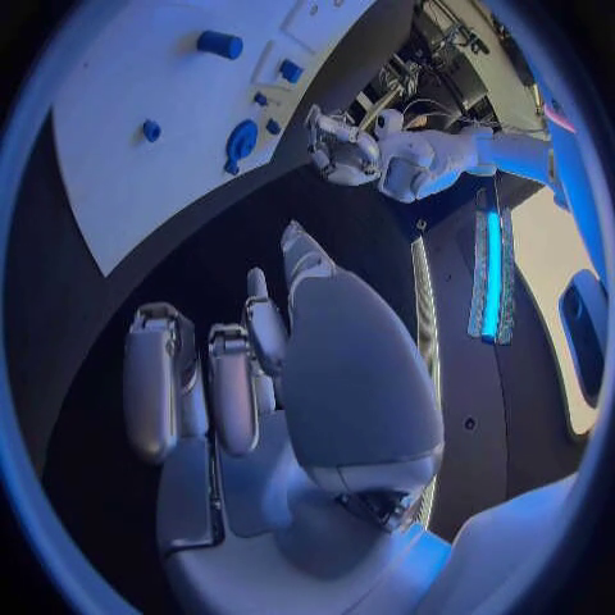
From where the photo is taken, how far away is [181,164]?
6.00 inches

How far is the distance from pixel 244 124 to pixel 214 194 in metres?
0.127

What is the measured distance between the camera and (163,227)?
0.671ft

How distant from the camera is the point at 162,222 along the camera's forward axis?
187 mm

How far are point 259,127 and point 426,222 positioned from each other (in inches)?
123.98

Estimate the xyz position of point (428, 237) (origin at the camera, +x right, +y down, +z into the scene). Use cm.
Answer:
(200.6, -89.7, 224.6)

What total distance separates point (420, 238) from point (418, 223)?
23.2 centimetres

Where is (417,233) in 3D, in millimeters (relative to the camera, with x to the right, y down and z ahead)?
(1914, -994, 2431)

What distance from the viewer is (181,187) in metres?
0.181

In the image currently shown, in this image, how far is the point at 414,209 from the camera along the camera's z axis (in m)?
2.336

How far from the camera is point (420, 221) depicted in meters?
2.369

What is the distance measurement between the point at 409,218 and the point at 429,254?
0.672 metres

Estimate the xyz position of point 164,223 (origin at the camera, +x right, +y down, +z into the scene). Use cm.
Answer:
(-21.2, -10.3, 20.2)

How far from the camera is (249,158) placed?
0.284 m

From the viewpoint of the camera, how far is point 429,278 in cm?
180.2

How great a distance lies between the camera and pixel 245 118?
0.189 m

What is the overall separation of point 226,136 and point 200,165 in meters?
0.050

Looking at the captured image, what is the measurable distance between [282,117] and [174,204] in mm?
241
